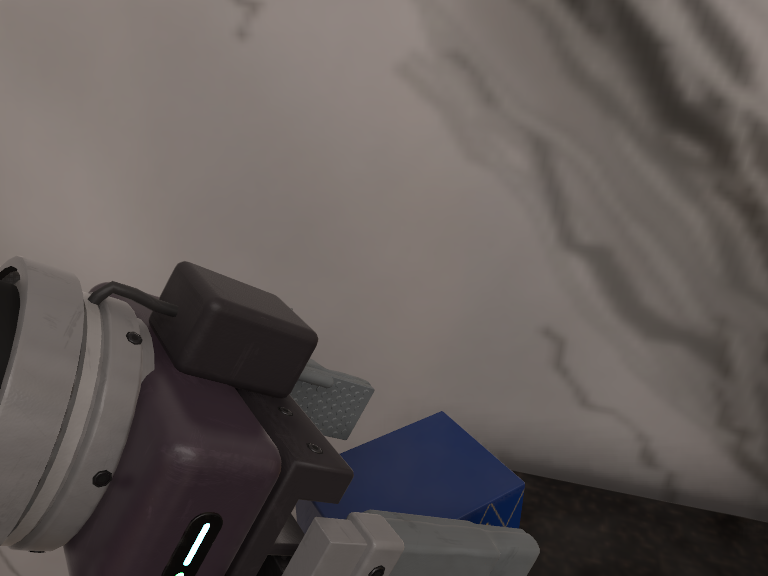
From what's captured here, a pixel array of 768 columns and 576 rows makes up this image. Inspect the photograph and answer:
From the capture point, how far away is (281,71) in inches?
15.87

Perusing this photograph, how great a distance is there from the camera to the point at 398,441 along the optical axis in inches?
10.35

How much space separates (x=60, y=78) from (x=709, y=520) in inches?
21.96

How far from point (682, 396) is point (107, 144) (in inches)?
17.97

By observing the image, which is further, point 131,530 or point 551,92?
point 551,92

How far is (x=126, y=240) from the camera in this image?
0.503 metres

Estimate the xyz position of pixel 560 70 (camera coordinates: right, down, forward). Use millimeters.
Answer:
(102, -126, 354)

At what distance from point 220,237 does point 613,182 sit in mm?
286

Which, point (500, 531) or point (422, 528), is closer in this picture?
point (422, 528)

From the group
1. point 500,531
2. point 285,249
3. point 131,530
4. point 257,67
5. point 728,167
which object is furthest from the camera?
point 285,249

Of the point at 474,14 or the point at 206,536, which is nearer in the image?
the point at 206,536

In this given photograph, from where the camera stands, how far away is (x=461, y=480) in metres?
0.242

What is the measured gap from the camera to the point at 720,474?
0.437 m

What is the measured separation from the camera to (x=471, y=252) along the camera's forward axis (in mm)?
419

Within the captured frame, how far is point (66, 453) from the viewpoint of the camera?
0.421 ft

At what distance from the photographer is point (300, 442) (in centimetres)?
15.3

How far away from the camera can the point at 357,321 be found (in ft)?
1.546

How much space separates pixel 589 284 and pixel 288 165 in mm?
221

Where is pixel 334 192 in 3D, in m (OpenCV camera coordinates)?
(-0.035, -0.067, 0.430)

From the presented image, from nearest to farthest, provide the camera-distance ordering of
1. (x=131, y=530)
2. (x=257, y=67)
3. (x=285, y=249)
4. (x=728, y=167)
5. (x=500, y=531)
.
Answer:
(x=131, y=530), (x=500, y=531), (x=728, y=167), (x=257, y=67), (x=285, y=249)

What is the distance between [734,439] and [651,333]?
0.099 m

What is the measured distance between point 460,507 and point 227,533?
0.380 feet

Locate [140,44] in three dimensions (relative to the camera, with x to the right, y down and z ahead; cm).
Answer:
(-16.8, -16.8, 42.4)
